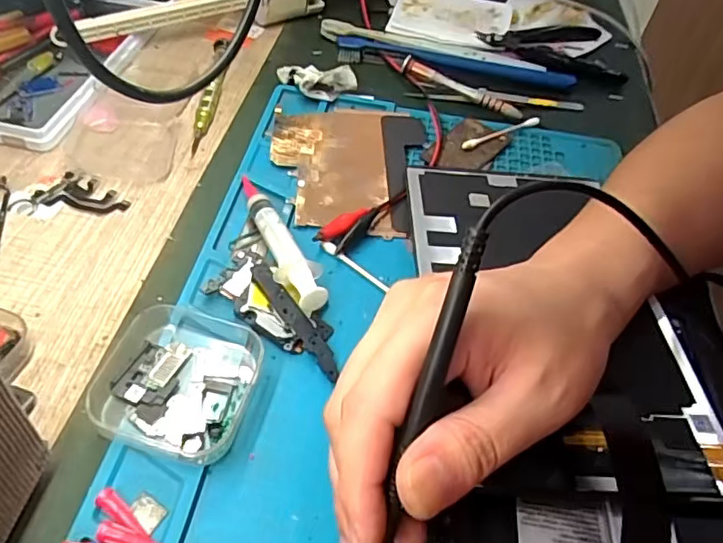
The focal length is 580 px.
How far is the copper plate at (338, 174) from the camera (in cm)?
36.9
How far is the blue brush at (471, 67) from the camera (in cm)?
46.1
